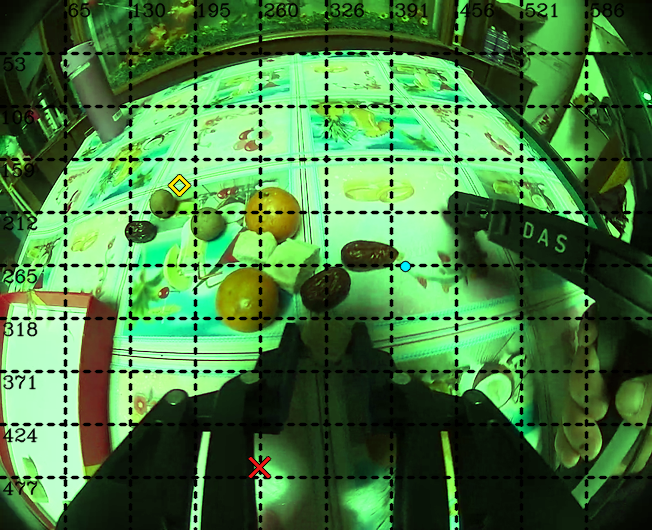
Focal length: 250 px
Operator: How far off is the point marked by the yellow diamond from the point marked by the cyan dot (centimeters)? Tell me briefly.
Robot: I get 19.7 cm.
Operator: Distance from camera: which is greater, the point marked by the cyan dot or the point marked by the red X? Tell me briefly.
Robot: My answer is the point marked by the cyan dot.
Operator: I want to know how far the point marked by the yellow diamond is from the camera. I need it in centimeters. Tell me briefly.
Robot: Maybe 18.8 cm.
